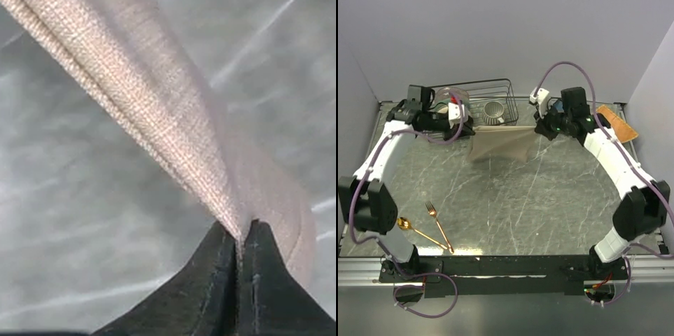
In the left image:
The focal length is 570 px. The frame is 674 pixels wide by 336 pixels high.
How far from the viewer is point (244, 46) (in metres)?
0.368

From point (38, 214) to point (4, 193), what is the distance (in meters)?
0.024

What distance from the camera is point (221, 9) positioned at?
1.212 ft

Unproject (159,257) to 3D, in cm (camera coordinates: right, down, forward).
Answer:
(-0.4, 5.7, 36.4)

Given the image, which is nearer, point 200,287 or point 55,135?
point 200,287

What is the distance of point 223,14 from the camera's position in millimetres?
369

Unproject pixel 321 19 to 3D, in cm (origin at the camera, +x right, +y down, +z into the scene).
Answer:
(10.2, -10.0, 36.6)

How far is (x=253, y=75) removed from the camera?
1.202 ft

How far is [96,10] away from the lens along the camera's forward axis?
4.73 inches

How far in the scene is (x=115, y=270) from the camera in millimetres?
365

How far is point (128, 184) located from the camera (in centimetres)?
36.7

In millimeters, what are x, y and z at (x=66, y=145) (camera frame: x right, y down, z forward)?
(-62, -14, 370)

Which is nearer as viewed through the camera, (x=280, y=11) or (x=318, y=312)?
(x=318, y=312)

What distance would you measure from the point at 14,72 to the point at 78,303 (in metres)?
0.150

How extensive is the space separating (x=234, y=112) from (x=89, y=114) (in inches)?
3.62

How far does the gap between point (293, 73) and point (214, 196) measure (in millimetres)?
258

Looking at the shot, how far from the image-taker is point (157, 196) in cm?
36.6

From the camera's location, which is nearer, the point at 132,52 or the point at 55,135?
the point at 132,52

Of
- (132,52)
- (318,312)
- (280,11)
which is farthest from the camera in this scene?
(280,11)

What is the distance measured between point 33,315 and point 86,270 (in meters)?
0.042

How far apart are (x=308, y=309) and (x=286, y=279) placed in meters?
0.014

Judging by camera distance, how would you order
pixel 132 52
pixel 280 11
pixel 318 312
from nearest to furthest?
pixel 318 312
pixel 132 52
pixel 280 11

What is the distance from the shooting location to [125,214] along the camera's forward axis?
366mm
